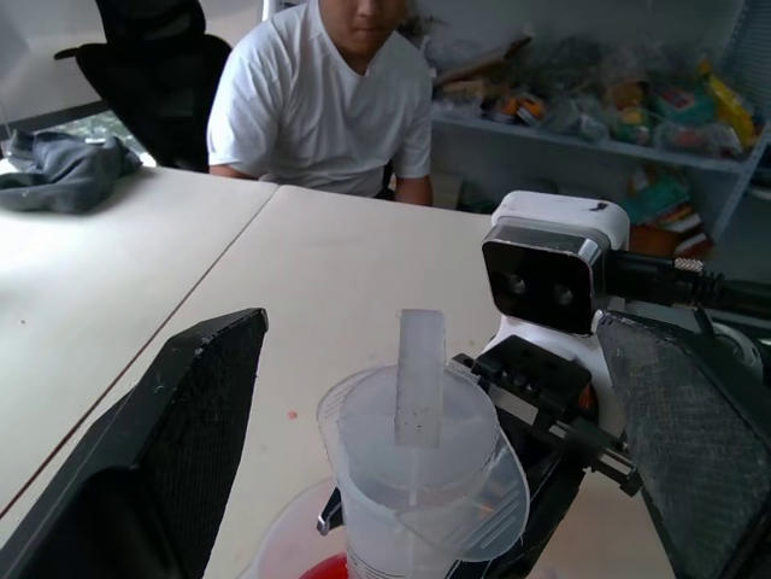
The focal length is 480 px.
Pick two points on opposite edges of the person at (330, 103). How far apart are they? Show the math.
Real size ~ 46.4 cm
Endpoints: (213, 103), (430, 103)
Apparent size = 430 - 213 = 217 px
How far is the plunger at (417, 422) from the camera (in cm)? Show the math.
Real size ~ 4.4 cm
Endpoints: (413, 507), (424, 311)
Apparent size = sqrt((424 - 413)**2 + (507 - 311)**2) = 196 px
Depth = focal length * real size / apparent size = 480 * 4.4 / 196 = 10.8 cm
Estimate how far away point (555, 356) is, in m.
0.176
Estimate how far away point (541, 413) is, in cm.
15.9
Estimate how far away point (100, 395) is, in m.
0.332
